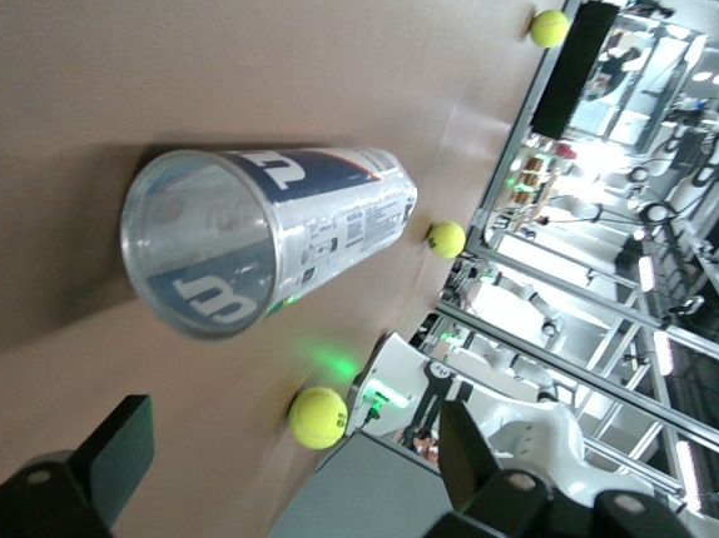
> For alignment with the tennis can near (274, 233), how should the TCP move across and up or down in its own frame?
left 0.9 cm, up 6.4 cm
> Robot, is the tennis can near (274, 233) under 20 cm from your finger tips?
yes
